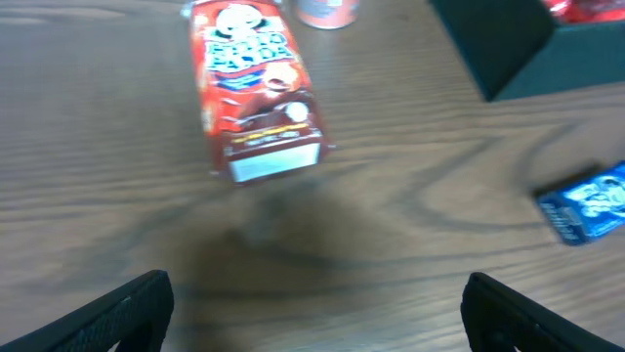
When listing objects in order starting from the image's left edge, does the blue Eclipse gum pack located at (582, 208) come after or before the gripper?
After.
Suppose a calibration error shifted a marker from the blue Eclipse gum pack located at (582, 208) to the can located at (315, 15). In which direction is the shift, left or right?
Left.
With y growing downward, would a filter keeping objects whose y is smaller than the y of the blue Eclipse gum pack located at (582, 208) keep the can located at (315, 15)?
Yes.
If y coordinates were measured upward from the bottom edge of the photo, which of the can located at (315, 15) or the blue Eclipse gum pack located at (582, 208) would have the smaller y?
The blue Eclipse gum pack.
